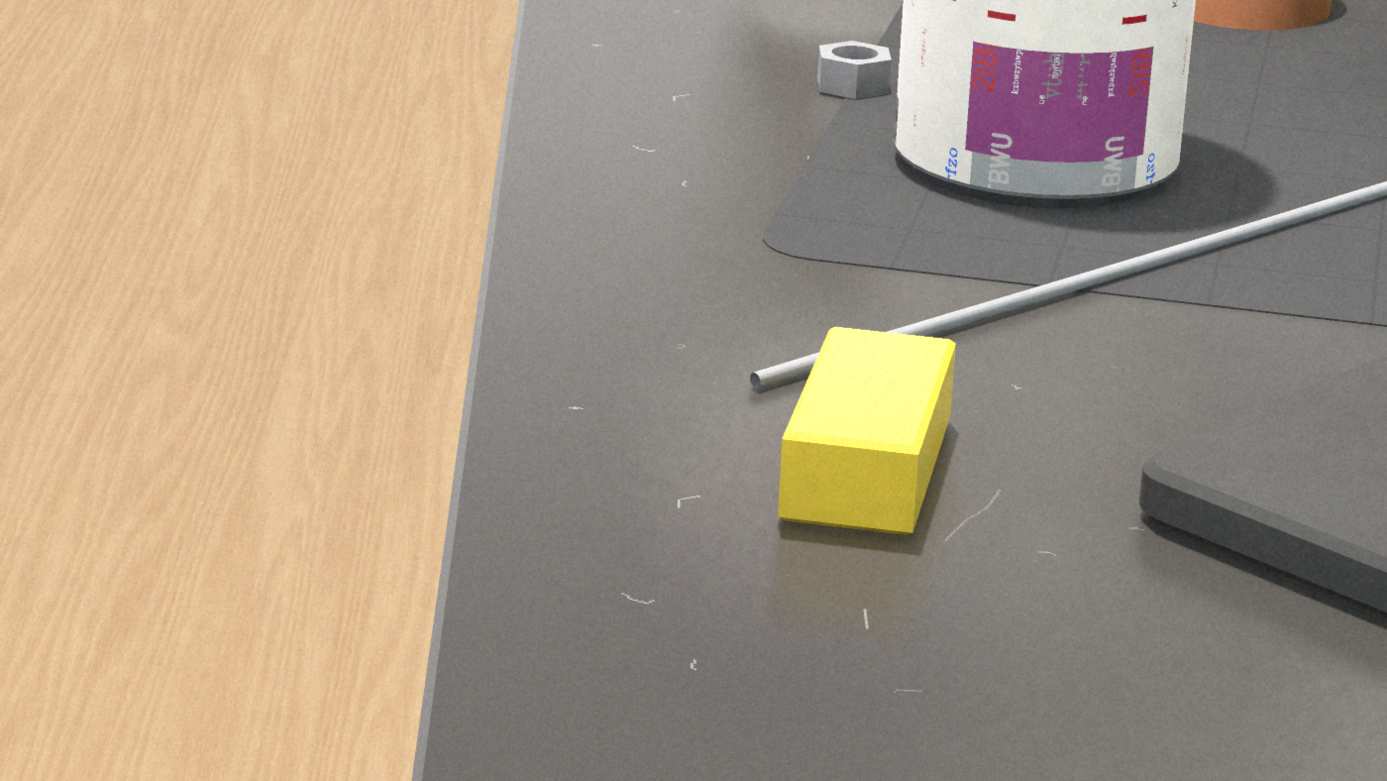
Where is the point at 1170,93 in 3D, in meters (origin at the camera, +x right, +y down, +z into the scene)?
(0.120, -0.075, 0.843)

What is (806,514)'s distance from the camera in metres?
0.664

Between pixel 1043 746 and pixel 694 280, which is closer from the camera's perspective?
pixel 1043 746

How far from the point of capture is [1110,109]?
0.831 metres

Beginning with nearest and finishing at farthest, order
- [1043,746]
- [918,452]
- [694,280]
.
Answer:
[1043,746], [918,452], [694,280]

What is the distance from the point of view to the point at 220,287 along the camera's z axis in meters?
3.050

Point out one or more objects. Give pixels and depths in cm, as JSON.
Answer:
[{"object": "nut", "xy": [854, 69], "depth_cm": 91.5}]

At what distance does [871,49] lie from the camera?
92.8cm

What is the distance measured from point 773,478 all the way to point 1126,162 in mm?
195

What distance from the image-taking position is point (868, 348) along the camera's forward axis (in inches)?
27.59

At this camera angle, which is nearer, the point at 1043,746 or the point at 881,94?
the point at 1043,746

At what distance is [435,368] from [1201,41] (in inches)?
76.78

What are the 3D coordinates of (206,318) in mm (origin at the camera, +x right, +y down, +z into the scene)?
(-434, -64, 2980)

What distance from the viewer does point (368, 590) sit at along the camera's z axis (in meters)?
2.495

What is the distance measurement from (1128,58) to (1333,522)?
0.211 metres

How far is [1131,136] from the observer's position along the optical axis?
2.746 feet

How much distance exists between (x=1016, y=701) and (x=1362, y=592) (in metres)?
0.080

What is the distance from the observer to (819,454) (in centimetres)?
65.8
